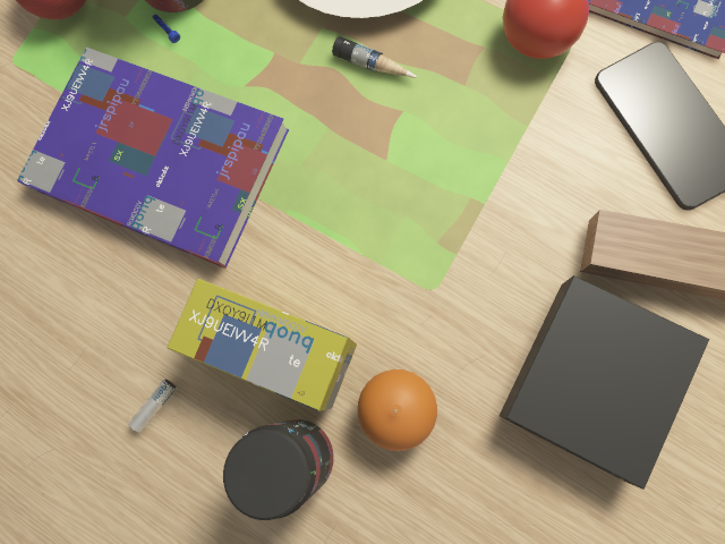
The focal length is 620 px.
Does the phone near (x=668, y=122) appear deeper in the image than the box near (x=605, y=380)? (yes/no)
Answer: Yes.
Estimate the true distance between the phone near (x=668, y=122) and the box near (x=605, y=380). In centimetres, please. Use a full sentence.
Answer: The real-world distance between the phone near (x=668, y=122) and the box near (x=605, y=380) is approximately 25.0 centimeters.
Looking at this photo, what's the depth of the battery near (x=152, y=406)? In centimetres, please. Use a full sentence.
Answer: The battery near (x=152, y=406) has a depth from the camera of 55.5 centimeters.
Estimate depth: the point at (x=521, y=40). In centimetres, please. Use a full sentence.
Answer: Relative to the camera, the point at (x=521, y=40) sits at a depth of 56.0 centimeters.
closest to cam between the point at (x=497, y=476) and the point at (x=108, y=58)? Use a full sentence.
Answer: Of the point at (x=497, y=476) and the point at (x=108, y=58), the one in front from the camera's view is the point at (x=497, y=476).
